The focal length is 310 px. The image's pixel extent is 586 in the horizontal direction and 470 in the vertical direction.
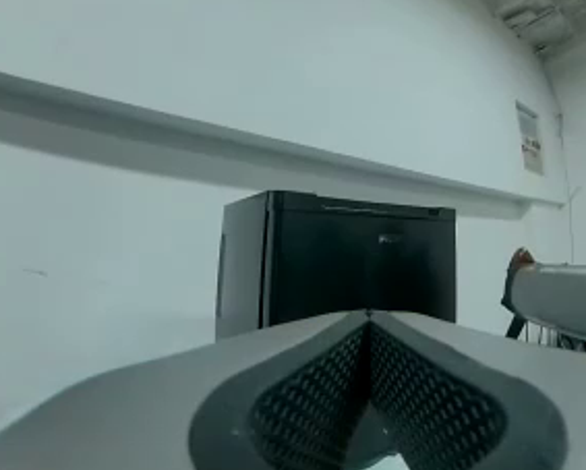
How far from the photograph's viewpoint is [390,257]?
526mm

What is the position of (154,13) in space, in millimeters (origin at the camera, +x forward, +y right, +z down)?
(798, -462, -636)

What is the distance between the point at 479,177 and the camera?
1.444 m

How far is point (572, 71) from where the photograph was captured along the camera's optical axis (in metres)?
1.847

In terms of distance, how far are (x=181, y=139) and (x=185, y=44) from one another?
30.0cm

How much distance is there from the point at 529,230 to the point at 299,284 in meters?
2.125

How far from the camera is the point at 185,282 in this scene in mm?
1009

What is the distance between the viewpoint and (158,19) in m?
0.805

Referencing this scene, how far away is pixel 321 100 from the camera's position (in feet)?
3.439

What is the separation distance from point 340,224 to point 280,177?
68.4 centimetres

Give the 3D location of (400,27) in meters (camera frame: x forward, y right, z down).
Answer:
(1.229, 0.493, -0.998)

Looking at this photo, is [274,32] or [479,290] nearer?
[274,32]

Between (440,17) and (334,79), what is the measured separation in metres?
0.989

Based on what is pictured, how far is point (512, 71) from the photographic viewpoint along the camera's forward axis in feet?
5.672

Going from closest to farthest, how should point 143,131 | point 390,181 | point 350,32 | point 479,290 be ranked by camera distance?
point 143,131, point 350,32, point 390,181, point 479,290

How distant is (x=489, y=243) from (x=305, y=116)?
140.2 centimetres

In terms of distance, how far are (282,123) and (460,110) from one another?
105.6 cm

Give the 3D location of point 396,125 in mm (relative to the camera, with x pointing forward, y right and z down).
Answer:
(1201, 426, -454)

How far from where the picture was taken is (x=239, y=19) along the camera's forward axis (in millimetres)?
909

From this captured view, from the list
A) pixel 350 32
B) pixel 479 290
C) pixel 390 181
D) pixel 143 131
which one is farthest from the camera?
pixel 479 290

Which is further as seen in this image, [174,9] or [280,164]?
[280,164]

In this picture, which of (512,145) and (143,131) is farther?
(512,145)

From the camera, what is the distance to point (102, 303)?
91.4cm
